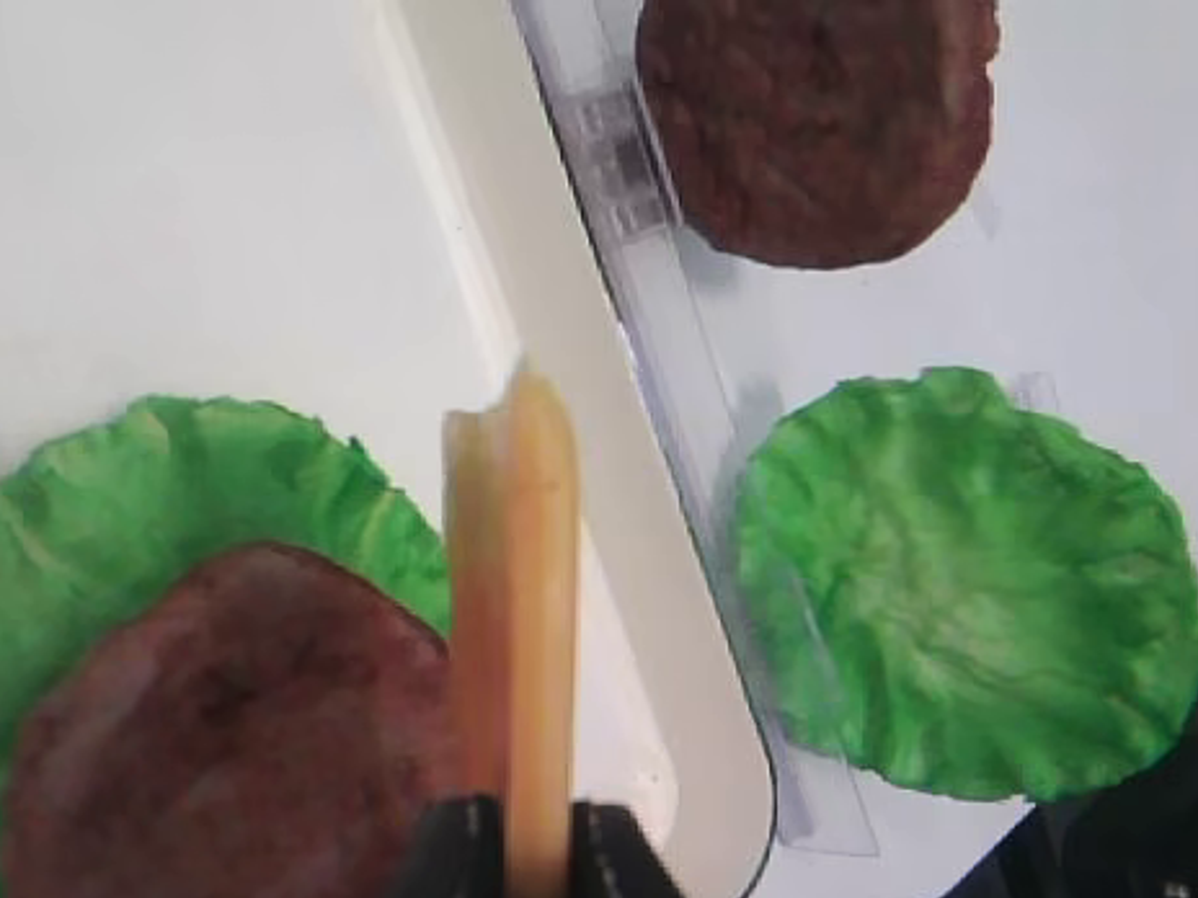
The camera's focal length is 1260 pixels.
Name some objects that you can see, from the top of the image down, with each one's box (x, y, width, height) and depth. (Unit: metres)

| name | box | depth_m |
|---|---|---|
| brown burger patty | [638, 0, 361, 268] | 0.288 |
| clear plastic tray | [514, 0, 364, 857] | 0.333 |

